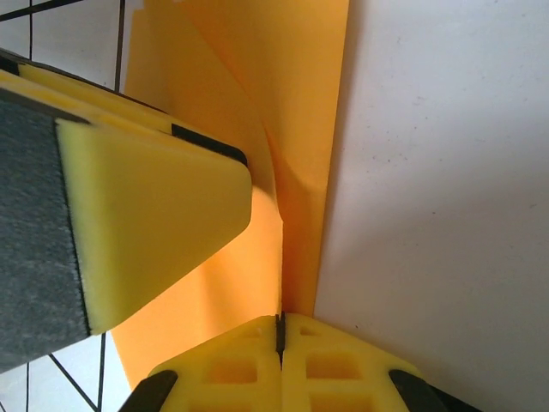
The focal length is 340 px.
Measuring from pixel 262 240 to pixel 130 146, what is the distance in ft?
0.17

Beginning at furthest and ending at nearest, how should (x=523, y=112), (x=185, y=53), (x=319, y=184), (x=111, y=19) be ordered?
1. (x=111, y=19)
2. (x=185, y=53)
3. (x=319, y=184)
4. (x=523, y=112)

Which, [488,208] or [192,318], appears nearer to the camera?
[488,208]

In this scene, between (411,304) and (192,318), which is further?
(192,318)

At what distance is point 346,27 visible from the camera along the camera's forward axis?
79mm

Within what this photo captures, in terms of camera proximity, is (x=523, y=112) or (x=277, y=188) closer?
(x=523, y=112)

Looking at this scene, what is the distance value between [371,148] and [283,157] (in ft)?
0.07

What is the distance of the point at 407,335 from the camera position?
2.97 inches

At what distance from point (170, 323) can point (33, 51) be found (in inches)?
7.05

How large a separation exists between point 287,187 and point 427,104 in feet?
0.12

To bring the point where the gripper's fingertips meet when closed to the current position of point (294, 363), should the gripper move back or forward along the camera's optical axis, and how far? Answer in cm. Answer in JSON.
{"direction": "back", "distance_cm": 2.7}

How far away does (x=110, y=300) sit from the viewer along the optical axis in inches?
2.21

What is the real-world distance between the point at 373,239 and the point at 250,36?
0.06 meters

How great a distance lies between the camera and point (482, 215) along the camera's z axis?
0.214 feet

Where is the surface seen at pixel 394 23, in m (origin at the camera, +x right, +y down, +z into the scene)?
(0.026, -0.040, 0.073)

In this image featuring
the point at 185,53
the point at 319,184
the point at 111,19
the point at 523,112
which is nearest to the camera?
the point at 523,112

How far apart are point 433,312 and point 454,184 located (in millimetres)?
27

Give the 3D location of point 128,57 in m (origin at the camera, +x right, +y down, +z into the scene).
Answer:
(-0.058, -0.061, 0.135)

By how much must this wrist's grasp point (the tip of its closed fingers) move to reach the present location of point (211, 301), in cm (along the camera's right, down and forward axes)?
(-2.3, -0.4, 1.9)

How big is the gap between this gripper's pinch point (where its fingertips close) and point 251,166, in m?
0.05

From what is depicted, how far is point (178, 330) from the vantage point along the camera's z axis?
0.12 m

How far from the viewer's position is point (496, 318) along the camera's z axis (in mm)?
65

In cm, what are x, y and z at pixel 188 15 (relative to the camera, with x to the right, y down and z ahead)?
(-2.8, -6.4, 11.1)

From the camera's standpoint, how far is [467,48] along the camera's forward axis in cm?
6.5

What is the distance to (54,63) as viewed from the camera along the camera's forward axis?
0.583ft

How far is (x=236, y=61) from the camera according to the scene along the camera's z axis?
0.10m

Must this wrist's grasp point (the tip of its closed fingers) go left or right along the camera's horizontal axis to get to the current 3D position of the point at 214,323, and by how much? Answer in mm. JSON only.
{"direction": "left", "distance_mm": 22}
